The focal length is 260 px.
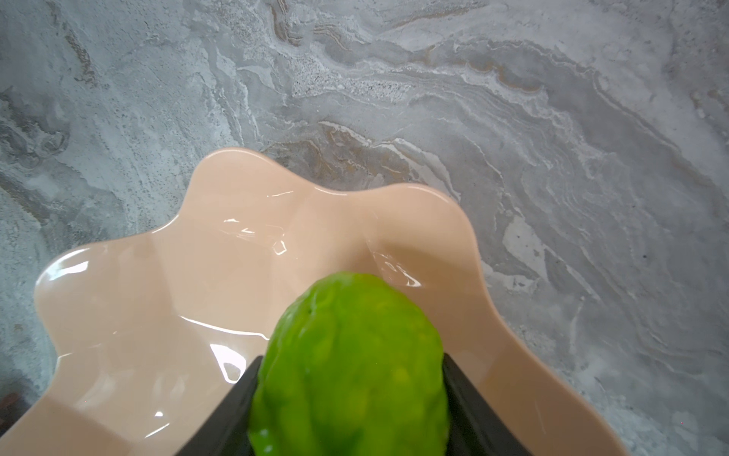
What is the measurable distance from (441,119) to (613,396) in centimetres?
17.6

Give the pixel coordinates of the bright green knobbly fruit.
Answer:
(351, 347)

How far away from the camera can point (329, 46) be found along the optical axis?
19.9 centimetres

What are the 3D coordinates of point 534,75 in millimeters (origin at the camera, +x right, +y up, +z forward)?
(127, 94, 172)

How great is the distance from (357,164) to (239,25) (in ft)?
0.515

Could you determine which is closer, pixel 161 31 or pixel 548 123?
pixel 548 123

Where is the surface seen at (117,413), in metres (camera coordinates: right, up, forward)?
(-0.122, -0.095, 0.136)

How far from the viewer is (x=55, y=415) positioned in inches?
4.81

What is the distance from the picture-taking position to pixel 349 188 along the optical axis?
6.95 inches

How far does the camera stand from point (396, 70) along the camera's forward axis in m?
0.187

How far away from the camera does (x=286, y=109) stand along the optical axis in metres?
0.194

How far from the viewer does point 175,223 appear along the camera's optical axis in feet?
0.431

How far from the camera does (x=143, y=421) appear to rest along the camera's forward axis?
0.141 metres

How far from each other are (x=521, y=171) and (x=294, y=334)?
0.546 ft

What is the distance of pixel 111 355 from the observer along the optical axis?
135 mm

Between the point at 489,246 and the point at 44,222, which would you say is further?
the point at 44,222

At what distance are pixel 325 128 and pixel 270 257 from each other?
0.317 feet

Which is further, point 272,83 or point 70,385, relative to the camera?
point 272,83
